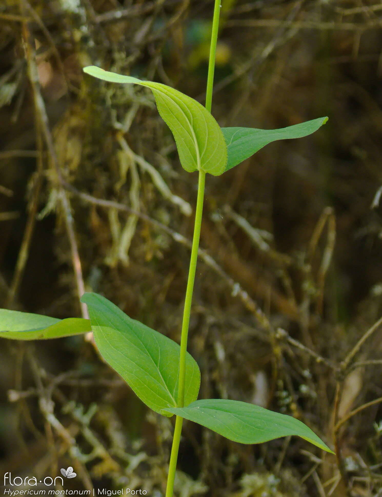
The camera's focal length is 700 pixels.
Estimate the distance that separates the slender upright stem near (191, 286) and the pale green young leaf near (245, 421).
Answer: The segment joining the slender upright stem near (191, 286) and the pale green young leaf near (245, 421) has a length of 40 mm.
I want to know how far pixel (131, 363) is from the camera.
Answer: The z-distance from the camera to pixel (131, 363) is 202 mm.
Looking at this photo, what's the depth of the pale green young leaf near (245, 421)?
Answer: The picture puts the pale green young leaf near (245, 421) at a depth of 184 mm.
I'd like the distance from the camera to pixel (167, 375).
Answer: The estimated depth of pixel (167, 375) from the camera is 208 mm.
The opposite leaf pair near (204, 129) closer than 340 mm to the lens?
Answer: Yes.
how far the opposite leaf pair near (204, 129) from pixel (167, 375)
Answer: The real-world distance between the opposite leaf pair near (204, 129) and pixel (167, 375) is approximately 73 mm.
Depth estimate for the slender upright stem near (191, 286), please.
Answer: The range from the camera to the slender upright stem near (191, 286) is 197 mm.
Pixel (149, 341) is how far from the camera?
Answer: Seen from the camera, pixel (149, 341) lies at a depth of 212 mm.
